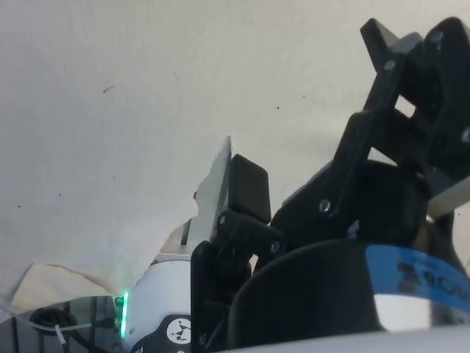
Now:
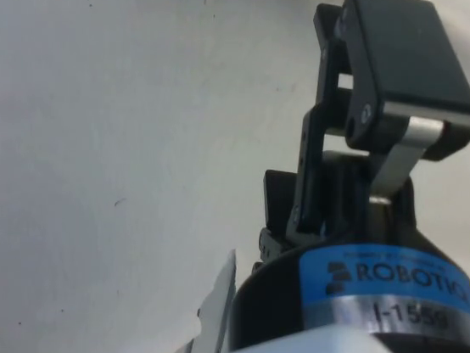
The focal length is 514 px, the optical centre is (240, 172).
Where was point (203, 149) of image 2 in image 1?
[194, 31]
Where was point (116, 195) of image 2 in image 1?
[104, 81]
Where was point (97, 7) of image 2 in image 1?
out of view
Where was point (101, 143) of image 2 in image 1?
[82, 25]
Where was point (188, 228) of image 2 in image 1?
[182, 115]
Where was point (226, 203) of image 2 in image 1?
[220, 89]
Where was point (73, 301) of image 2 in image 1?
[70, 186]
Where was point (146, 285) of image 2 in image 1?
[142, 170]
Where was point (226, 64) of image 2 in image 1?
out of view
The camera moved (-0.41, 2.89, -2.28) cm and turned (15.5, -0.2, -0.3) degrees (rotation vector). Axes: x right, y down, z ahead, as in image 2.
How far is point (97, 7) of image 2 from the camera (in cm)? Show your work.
Same point in image 1: out of view, so can't triangulate
Depth by eye: about 53.1 cm
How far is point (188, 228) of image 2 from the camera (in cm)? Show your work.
Same point in image 1: (182, 115)
Lens distortion: small
Without the rotation = (182, 115) rotated by (-15.5, 0.2, 0.3) degrees = (183, 255)
Shift in y = 255 - 228 = 27 px
Pixels from centre = 255 - 172 = 83 px
Depth = (focal length * move down - pixels from centre * move ahead) / shift = (514 * 2.89 - 83 * (-2.28)) / 27 = (1485.46 - (-189.24)) / 27 = 1674.7 / 27 = 62.0 cm
